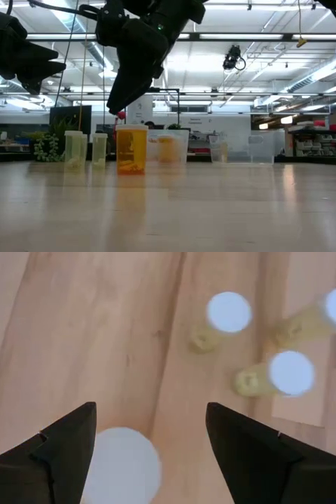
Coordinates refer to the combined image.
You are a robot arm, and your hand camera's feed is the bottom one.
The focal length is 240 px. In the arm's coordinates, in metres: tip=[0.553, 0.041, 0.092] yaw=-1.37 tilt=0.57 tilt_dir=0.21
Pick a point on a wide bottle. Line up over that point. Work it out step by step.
Wide bottle: pixel (121, 466)
Spot straight below the gripper: (146, 416)
Error right in the image ≈ -0.017 m
Error up in the image ≈ -0.027 m
Image right, in the arm's axes = (cos(yaw), sin(yaw)) = (cos(-1.37), sin(-1.37)) = (0.199, -0.980)
Image up, in the arm's axes = (-sin(yaw), cos(yaw)) = (0.980, 0.199)
Move = error right * image right + error up * image up = -0.017 * (0.199, -0.980) + (-0.027) * (0.980, 0.199) = (-0.030, 0.011) m
Goal = tip + move = (0.553, 0.041) + (-0.030, 0.011) = (0.523, 0.052) m
Distance to move = sqrt((-0.030)^2 + 0.011^2) = 0.032 m
Already lined up (within 0.02 m)? 0.032 >= 0.02, so no
